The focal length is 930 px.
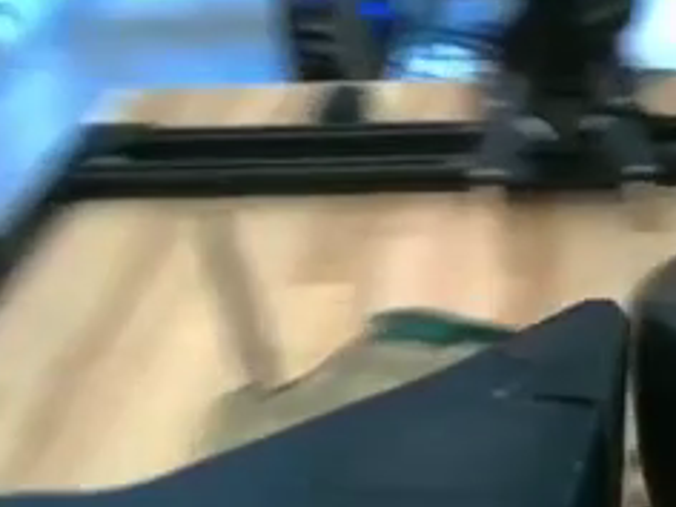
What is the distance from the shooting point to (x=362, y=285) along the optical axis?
0.606 m

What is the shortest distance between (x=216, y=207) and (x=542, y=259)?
25.2cm

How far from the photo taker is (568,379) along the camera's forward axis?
7.3cm

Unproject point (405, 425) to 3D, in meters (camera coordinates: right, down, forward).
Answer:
(0.005, 0.011, 0.063)

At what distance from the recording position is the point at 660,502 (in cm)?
8.5

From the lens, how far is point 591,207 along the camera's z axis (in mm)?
640

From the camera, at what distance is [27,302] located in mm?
650

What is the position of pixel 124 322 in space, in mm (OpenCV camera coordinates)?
(-125, 41, 615)

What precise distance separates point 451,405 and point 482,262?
545 mm

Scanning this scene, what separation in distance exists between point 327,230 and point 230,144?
0.136 meters

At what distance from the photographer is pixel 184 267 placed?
0.654 metres

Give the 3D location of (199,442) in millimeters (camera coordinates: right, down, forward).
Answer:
(-68, 97, 518)

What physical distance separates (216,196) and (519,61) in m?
0.250

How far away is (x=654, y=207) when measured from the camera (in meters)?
0.628

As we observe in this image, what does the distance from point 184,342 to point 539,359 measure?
20.56 inches

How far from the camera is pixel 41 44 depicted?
3.632 metres

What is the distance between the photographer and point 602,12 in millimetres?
588
